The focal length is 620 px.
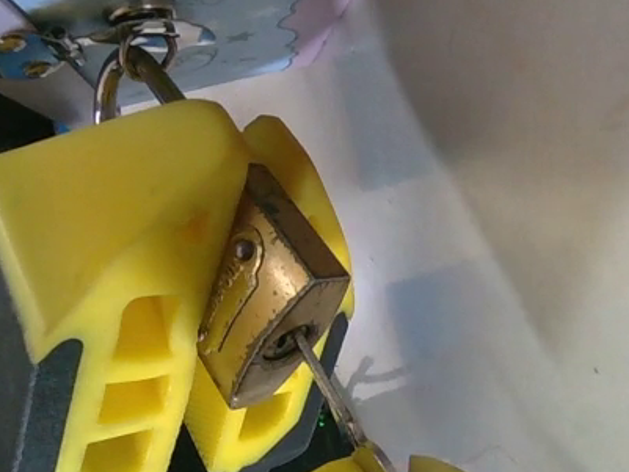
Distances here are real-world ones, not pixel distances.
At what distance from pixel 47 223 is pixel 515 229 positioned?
65mm

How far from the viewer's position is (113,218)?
85mm

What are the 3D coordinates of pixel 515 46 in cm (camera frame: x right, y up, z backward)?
(2.4, 2.3, -7.4)

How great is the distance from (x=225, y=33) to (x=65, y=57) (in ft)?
0.108

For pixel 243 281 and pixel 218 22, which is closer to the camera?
pixel 243 281

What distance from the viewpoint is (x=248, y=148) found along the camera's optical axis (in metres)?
0.092

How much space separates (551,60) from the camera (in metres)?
0.067

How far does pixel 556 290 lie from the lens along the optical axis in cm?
8.0

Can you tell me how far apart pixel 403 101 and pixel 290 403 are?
0.062 m

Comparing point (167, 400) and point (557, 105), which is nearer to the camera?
point (557, 105)

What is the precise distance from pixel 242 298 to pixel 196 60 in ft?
0.269

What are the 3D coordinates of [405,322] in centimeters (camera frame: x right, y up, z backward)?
(2.6, -2.5, -17.5)

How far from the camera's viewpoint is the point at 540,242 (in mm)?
81

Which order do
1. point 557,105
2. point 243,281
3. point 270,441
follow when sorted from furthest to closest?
point 270,441
point 243,281
point 557,105

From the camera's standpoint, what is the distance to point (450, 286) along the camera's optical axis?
0.409ft

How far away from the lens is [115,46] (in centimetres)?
12.6

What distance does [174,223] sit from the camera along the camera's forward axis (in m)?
0.085

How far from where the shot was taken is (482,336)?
0.376 feet

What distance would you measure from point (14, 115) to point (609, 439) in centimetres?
16.2

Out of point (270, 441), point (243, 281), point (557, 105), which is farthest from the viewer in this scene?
point (270, 441)

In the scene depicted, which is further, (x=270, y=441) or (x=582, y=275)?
(x=270, y=441)

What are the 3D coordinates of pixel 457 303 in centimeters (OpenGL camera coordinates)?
(2.9, -1.4, -12.4)

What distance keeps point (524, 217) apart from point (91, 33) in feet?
0.279
